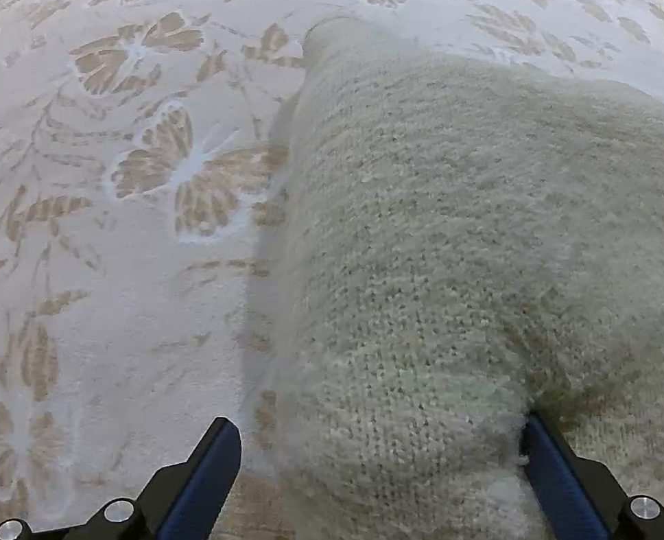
1. Find the distance between the cream knitted sweater near (480, 263) and the camera. A rough figure will do.
The depth is 11 centimetres.
2. Length of the straight line joining the spot at (350, 458) and the cream knitted sweater near (480, 263)? A rough figure will do.
Best guess: 6 centimetres.
3. Length of the straight line joining the spot at (265, 468) and the spot at (182, 359)? A rough figure will do.
About 5 centimetres.
4. Which lies at a shorter distance from the camera: the spot at (350, 458) or the spot at (271, 523)?
That's the spot at (350, 458).
5. What distance separates the spot at (265, 468) from the camera? A rough figure will do.
14 centimetres or so.
6. Under 9 centimetres from the camera, the spot at (340, 171)? (yes/no)
no
7. farther from camera: the spot at (278, 86) than the spot at (182, 359)? (yes/no)
yes
